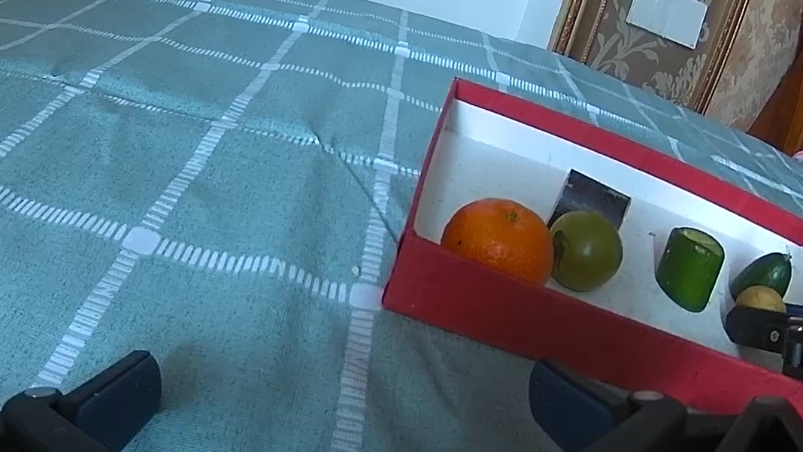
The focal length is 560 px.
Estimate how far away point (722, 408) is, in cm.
17.8
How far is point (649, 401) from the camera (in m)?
0.090
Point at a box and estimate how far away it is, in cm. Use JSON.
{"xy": [496, 144], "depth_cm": 33.6}
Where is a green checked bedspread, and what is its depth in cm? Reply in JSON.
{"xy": [112, 157], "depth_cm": 24.0}
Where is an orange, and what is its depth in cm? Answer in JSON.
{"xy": [496, 232], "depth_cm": 19.4}
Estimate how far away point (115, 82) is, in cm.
29.9
